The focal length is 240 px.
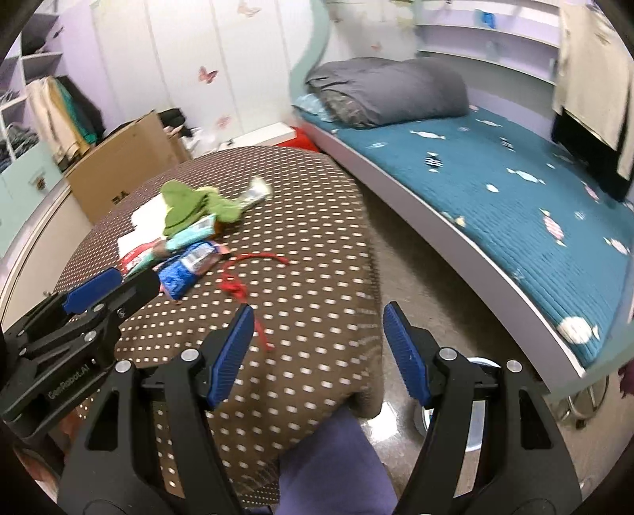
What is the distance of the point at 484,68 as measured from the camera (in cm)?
105.1

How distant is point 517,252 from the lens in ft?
1.521

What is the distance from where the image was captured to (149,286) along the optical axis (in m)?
0.119

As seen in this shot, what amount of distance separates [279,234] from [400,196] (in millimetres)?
673

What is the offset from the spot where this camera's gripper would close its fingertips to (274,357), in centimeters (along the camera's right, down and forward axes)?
(-3.1, 4.0, 2.1)

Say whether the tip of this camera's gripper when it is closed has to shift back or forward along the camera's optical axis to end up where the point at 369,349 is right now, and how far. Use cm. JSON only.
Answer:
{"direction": "forward", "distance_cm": 4.5}

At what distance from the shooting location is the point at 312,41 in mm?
1213

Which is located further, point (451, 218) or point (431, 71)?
point (431, 71)

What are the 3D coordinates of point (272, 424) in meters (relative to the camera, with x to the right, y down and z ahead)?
(-0.029, 0.110, 0.118)

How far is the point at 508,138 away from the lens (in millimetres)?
925

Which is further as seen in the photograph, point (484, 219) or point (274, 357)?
point (484, 219)

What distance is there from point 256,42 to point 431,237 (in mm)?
1502

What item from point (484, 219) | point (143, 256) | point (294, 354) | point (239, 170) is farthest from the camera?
point (484, 219)

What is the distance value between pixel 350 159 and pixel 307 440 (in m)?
1.055

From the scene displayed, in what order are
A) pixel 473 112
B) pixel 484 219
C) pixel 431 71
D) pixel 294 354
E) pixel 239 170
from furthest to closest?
pixel 473 112 > pixel 431 71 > pixel 484 219 > pixel 239 170 > pixel 294 354

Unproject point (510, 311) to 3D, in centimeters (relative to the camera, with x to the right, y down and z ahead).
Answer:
(48.3, 17.0, 45.9)

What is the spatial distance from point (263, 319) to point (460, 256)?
2.037ft

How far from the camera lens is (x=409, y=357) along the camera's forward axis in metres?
0.082

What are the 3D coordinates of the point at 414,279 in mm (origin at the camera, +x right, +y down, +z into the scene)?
(402, 150, 974)

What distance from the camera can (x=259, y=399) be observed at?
0.426ft

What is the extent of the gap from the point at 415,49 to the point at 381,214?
1545 millimetres

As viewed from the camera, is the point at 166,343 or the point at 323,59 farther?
the point at 323,59

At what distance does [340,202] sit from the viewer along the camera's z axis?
0.254 m

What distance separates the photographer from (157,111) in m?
1.126

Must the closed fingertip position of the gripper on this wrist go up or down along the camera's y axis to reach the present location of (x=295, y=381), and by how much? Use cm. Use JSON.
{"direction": "down", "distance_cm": 5.1}

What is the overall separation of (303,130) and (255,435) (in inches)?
65.67

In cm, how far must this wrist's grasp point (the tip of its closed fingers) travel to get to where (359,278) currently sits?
6.4
